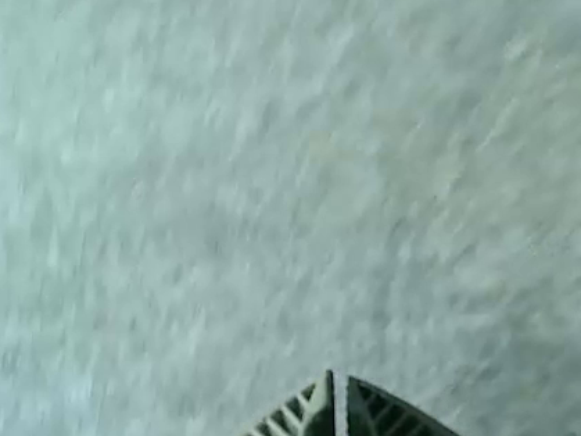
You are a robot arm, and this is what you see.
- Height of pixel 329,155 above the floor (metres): 0.000
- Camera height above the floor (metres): 0.173
